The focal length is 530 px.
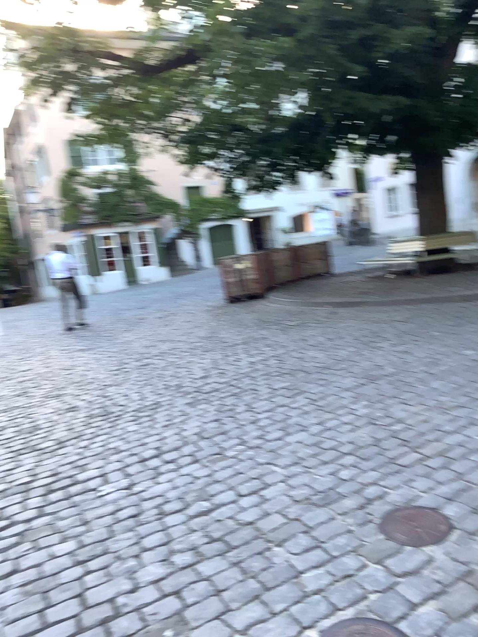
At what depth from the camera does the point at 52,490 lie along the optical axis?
312 cm

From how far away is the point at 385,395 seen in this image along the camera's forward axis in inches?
156

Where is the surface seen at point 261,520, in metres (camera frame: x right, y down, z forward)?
(0.11, 0.98, 2.47)

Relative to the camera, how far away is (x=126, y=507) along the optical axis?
110 inches

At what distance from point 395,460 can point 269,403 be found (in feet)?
4.60

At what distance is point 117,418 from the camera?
14.2 ft

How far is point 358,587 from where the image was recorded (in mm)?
1923

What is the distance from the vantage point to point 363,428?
11.2ft

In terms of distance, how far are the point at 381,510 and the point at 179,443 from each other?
1.57 meters

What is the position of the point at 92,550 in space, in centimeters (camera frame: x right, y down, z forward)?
(-67, 110, 244)

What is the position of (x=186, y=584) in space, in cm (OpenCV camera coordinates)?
(-20, 108, 208)

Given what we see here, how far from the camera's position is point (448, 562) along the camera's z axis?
1996 millimetres

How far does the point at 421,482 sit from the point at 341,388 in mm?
1672

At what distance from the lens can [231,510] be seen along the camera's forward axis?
103 inches

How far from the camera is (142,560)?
230cm

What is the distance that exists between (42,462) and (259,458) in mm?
1507
